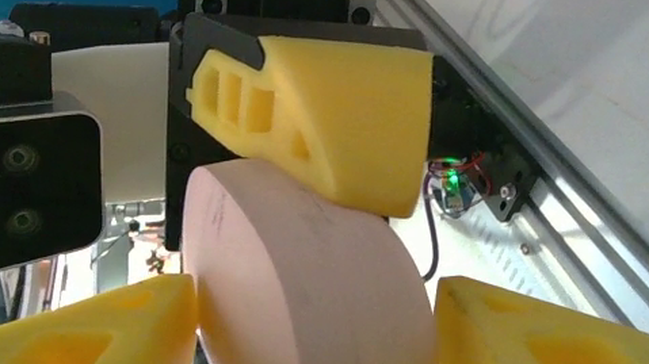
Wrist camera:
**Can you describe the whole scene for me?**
Yellow gripper fingers surround a thick, pale pink object in the foreground. Behind them are black and white machine parts, with metal rails running along the right side. Some wiring and a small electronic part can be seen near the rails, against a pale background.

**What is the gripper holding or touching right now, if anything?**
It is holding a thick, pale pink object with a rounded side between its yellow fingers.

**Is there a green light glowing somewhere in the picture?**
Yes, a small one.

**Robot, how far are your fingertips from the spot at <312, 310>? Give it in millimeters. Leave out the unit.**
25

